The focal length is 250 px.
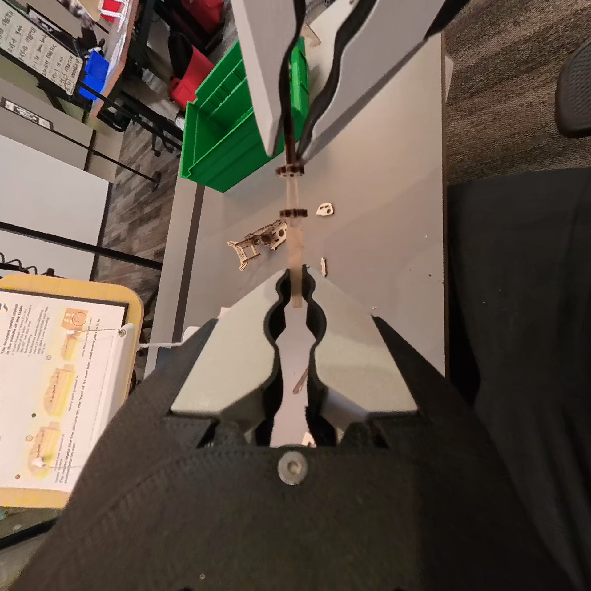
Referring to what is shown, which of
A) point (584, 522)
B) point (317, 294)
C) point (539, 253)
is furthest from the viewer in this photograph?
point (539, 253)

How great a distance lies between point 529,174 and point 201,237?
62.8 centimetres

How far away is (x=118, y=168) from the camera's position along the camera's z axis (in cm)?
419.4

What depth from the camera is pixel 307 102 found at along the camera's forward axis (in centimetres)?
44.6

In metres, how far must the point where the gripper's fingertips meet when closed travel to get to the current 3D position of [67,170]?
5.346

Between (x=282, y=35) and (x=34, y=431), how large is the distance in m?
0.571

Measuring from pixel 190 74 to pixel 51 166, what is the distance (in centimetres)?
303.2

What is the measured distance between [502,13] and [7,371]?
1.752 meters

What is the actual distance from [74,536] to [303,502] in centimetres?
4.1

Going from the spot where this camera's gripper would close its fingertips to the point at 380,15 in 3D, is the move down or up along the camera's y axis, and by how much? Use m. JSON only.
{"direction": "up", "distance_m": 0.066}

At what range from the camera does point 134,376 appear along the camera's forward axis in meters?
2.243

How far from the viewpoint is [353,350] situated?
8.0 centimetres

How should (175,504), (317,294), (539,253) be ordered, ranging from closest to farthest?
(175,504) → (317,294) → (539,253)

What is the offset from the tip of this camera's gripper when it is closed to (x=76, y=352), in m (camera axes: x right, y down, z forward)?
(-0.350, 0.106, 0.245)

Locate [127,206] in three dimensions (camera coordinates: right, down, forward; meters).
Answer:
(-2.350, -1.254, 3.477)

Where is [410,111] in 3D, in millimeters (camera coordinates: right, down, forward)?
(157, -250, 338)

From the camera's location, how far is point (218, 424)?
2.40 inches

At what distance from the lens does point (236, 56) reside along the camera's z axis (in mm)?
501

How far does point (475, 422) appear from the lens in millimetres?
61

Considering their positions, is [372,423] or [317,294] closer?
[372,423]

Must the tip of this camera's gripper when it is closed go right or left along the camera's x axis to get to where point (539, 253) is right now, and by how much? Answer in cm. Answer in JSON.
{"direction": "right", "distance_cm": 23.7}

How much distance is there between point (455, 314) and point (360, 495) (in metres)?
0.285

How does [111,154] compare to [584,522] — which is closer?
[584,522]

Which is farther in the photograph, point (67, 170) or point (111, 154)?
point (111, 154)

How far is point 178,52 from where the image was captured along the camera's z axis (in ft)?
6.905

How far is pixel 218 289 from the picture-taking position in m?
0.555

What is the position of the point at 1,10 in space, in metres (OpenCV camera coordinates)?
(-1.233, -1.197, 1.040)
